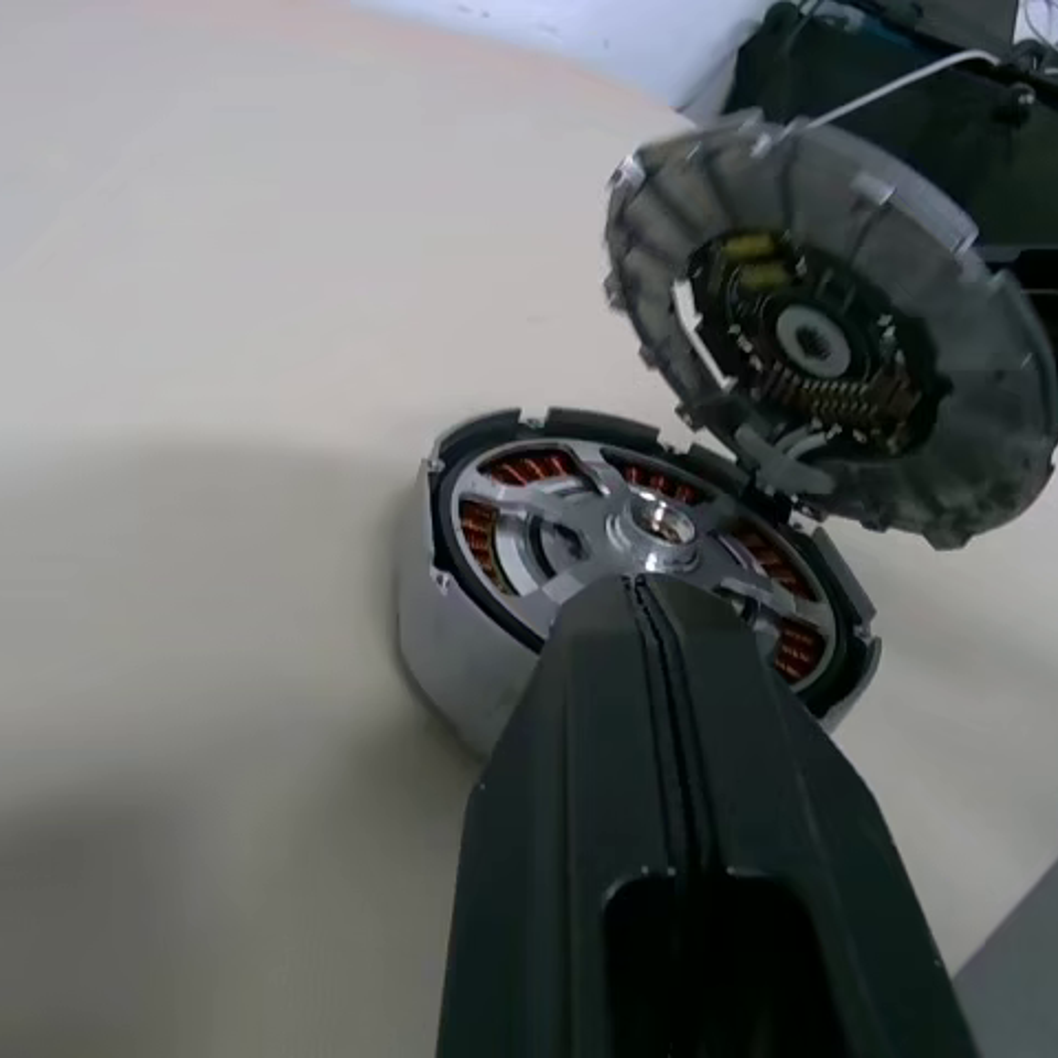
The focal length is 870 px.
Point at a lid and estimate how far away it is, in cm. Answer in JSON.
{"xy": [818, 309], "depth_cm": 13.3}
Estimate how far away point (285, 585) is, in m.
0.170
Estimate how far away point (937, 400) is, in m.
0.131
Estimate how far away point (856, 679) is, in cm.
15.4
